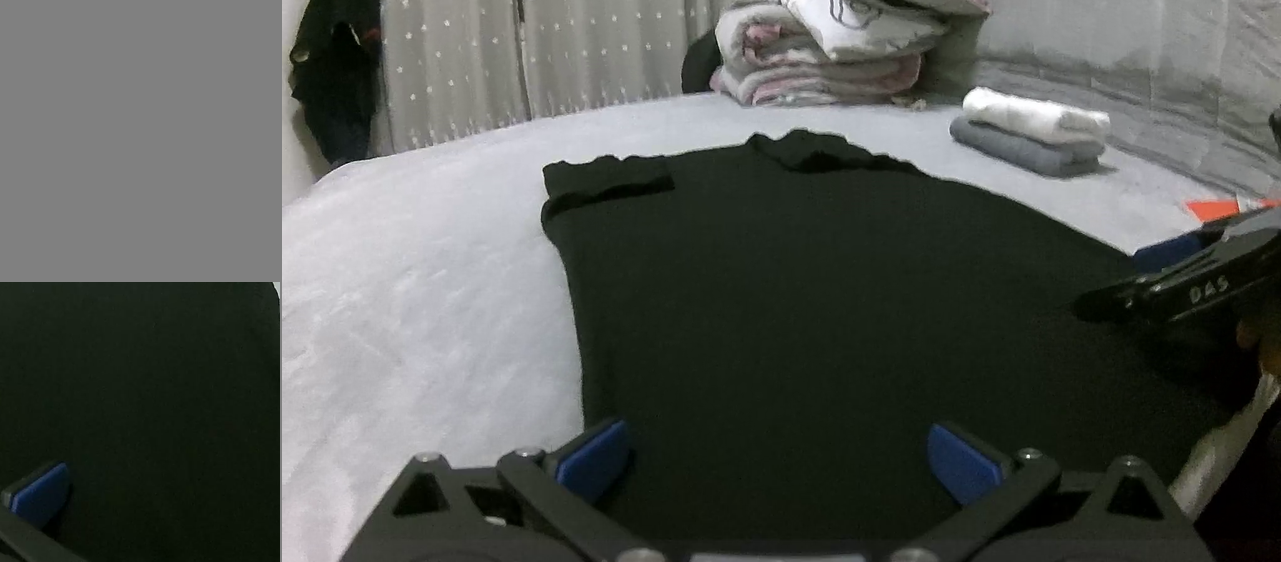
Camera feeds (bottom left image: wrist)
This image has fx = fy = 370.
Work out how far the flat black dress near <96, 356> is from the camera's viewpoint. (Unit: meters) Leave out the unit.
0.213
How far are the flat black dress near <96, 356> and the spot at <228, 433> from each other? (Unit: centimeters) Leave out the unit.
9.8
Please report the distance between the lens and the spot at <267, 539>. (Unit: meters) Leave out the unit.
0.114
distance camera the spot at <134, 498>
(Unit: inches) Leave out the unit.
5.3
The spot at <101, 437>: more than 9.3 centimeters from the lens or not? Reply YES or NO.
YES
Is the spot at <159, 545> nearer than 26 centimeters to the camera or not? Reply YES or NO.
YES
